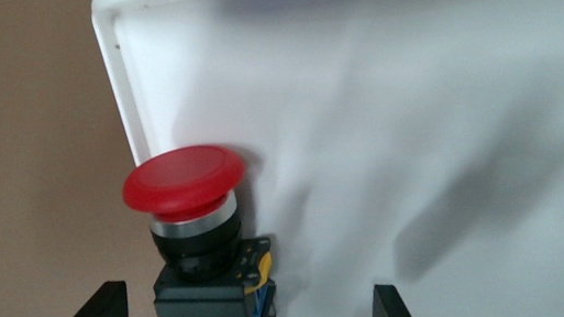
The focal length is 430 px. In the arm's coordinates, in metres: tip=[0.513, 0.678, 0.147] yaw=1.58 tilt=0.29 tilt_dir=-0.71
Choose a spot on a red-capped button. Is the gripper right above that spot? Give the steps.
Red-capped button: at (183, 183)
Where the gripper would land: (254, 295)
Gap right in the image: about -0.015 m
Gap up in the image: about 0.055 m
Image right, in the arm's axes = (cos(yaw), sin(yaw)) = (cos(1.58), sin(1.58)) = (-0.009, 1.000)
Image up, in the arm's axes = (-sin(yaw), cos(yaw)) = (-1.000, -0.009)
Move = gap right * image right + gap up * image up = -0.015 * (-0.009, 1.000) + 0.055 * (-1.000, -0.009) = (-0.055, -0.015) m
Target = tip + move = (0.513, 0.678) + (-0.055, -0.015) = (0.458, 0.663) m
Distance to move = sqrt((-0.055)^2 + (-0.015)^2) = 0.057 m
Lined up (within 0.02 m)? 0.057 >= 0.02, so no
